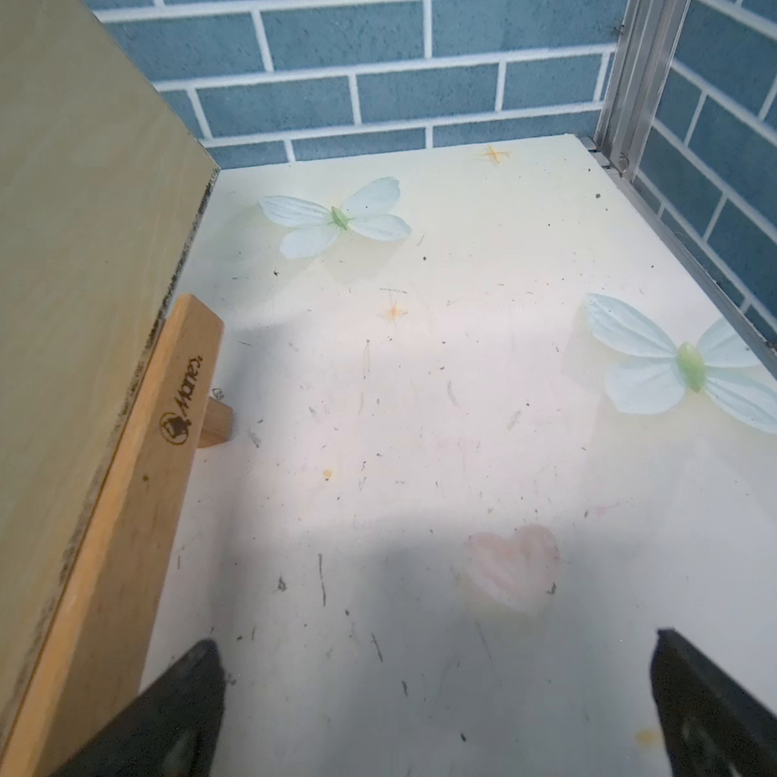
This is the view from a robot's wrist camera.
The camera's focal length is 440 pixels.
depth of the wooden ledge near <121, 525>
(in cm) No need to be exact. 12 centimetres
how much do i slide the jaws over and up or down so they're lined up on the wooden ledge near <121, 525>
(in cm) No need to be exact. Left by 8 centimetres and up by 1 centimetre
